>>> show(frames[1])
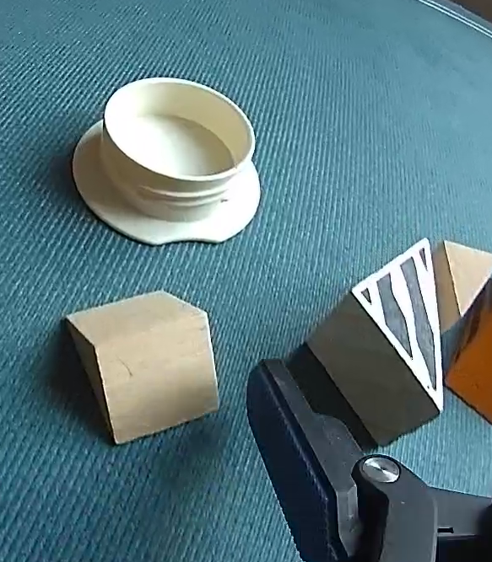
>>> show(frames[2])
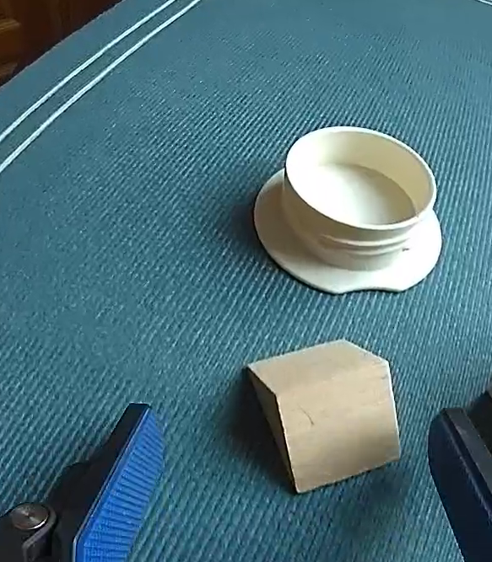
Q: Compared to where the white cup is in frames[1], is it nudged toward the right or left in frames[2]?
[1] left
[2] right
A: 2
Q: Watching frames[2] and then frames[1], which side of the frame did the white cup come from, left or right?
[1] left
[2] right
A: 2
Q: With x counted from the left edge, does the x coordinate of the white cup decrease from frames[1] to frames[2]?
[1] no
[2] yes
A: 1
